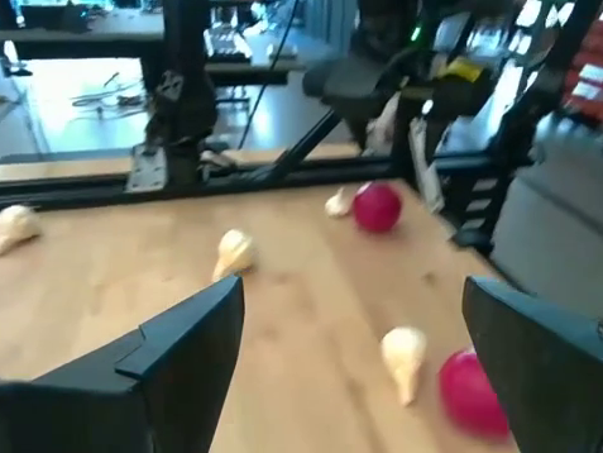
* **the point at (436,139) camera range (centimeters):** 41
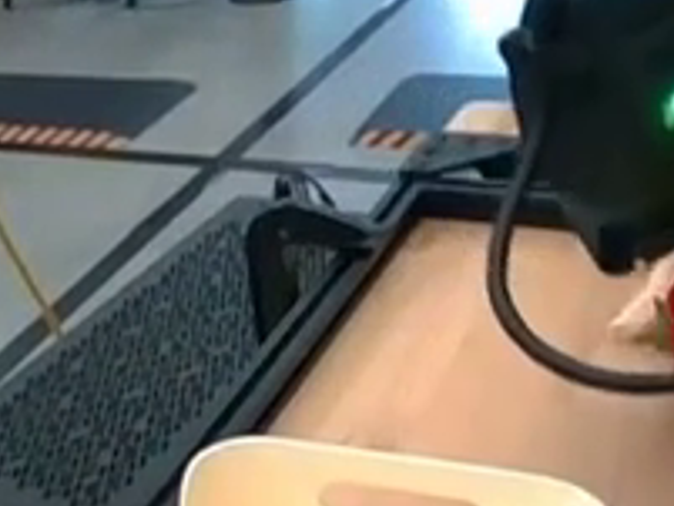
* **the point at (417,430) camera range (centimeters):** 50
